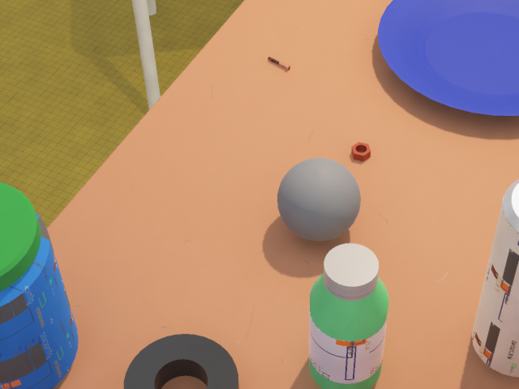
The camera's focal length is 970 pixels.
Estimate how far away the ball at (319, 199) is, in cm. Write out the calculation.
Actual size: about 5.5 cm
Edge pixels: (319, 158), (319, 241)
Size in the image = 241 - 158 = 83 px
Distance from the camera = focal length * actual size / size in the image = 970 * 5.5 / 83 = 64.3 cm
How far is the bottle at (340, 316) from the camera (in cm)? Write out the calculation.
Actual size: about 4.4 cm
Edge pixels: (309, 316), (387, 316)
Size in the image = 387 - 309 = 78 px
Distance from the camera = focal length * actual size / size in the image = 970 * 4.4 / 78 = 54.7 cm
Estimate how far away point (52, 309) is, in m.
0.560
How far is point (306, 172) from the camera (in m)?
0.643
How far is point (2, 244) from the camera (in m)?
0.523
